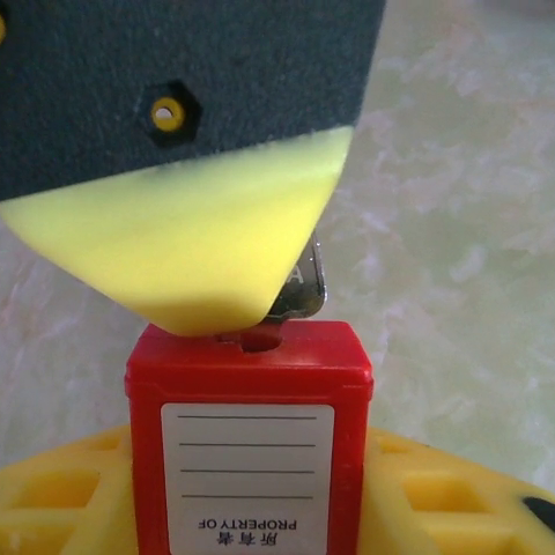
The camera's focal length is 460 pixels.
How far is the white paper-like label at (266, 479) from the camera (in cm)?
7.5
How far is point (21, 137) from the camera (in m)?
0.040
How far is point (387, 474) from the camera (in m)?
0.069
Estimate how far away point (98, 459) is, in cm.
7.4
